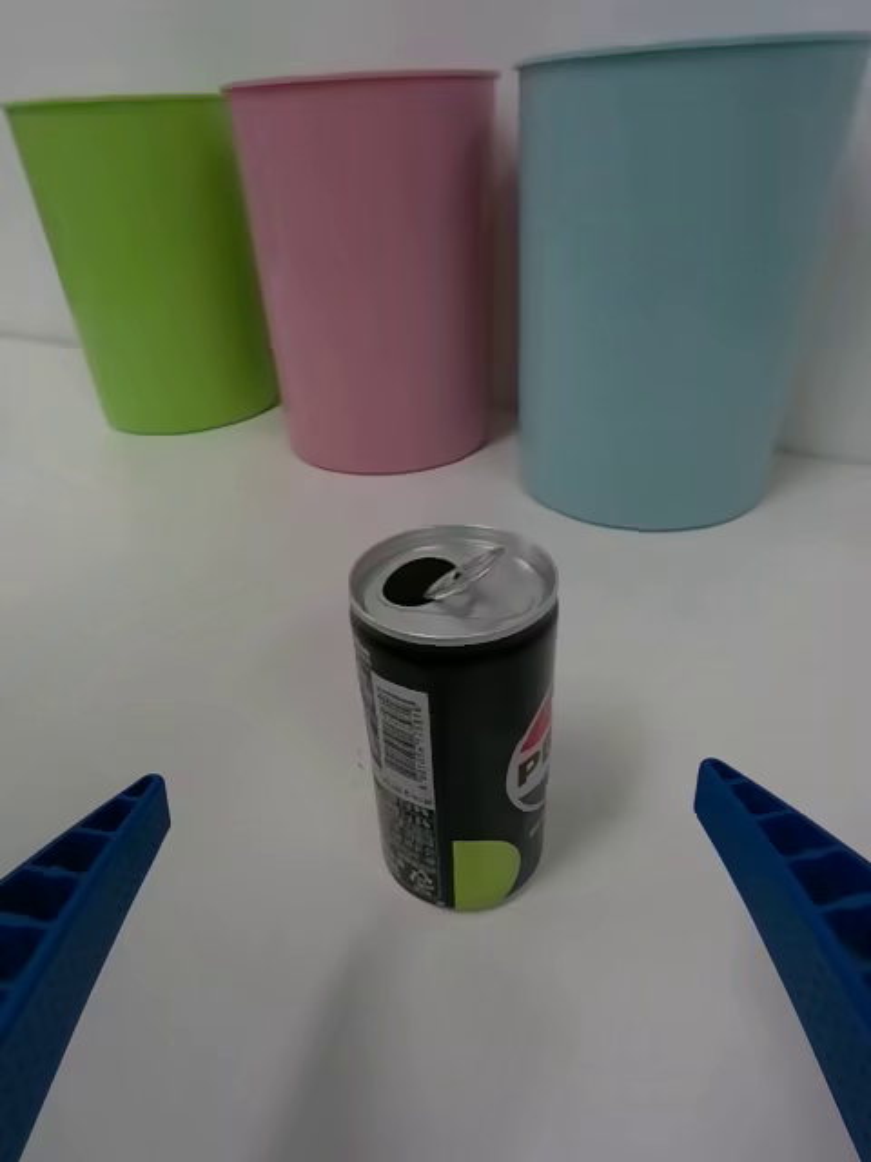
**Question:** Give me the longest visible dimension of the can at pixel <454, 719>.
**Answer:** 111 mm

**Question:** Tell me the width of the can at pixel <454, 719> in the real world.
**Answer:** 47 mm

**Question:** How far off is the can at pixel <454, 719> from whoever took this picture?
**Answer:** 166 mm

